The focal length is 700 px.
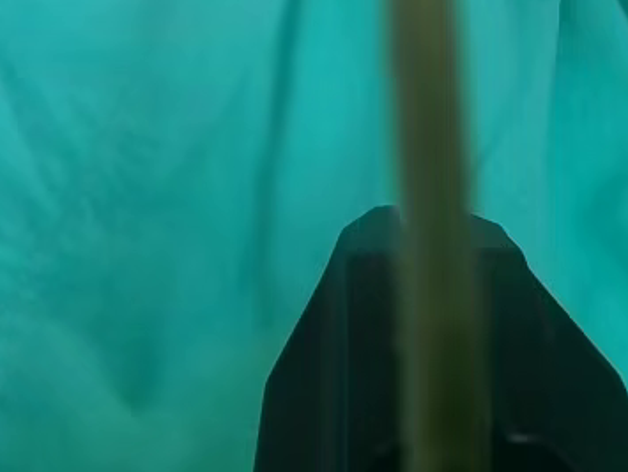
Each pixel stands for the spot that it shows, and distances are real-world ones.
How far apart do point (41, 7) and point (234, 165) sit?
66 millimetres

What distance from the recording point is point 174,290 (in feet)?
0.507

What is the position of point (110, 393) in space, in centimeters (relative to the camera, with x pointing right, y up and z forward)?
(-4.0, -3.1, 14.5)

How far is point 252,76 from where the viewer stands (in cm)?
17.4

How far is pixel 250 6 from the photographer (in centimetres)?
18.0

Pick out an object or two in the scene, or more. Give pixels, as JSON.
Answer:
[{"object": "wire", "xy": [420, 91]}]

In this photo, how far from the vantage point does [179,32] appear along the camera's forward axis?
17.6 centimetres

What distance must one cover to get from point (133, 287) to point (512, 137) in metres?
0.097

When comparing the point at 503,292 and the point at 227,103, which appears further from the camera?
the point at 227,103

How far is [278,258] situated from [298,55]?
0.055 meters

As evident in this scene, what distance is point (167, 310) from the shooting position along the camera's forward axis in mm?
153

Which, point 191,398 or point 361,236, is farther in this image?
point 191,398

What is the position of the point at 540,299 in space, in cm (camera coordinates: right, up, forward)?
(2.4, -0.7, 7.4)

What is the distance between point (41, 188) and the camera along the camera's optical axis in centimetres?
15.8

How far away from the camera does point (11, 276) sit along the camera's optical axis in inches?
5.93

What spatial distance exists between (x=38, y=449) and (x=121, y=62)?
89mm

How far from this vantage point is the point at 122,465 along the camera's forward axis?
14.1 centimetres
